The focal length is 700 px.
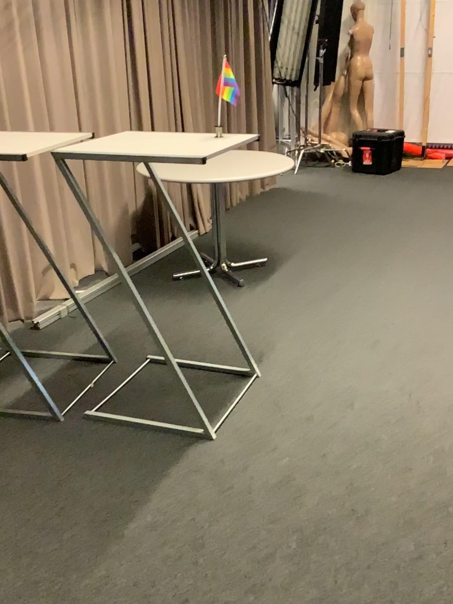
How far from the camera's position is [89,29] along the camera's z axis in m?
4.24

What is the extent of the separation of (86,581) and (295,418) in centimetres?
114

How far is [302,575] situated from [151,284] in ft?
8.92

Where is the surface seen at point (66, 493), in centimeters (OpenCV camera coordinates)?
(-56, 67, 243)

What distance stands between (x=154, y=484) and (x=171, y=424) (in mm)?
402

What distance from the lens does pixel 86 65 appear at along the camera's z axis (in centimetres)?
425

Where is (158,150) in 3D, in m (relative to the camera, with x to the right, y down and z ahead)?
(-0.27, -0.60, 2.81)

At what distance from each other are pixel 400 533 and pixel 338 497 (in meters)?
0.26

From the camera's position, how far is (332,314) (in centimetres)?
391

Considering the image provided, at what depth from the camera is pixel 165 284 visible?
447 cm

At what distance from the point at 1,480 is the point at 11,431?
0.35 metres

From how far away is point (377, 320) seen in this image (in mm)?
3800

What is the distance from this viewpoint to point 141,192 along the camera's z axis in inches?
193

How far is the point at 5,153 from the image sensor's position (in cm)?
300

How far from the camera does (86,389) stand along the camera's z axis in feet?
10.4

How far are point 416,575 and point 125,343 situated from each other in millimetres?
2042

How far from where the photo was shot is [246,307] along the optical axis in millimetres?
4062

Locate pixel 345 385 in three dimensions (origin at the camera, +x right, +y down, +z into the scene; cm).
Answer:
(53, 38, 310)
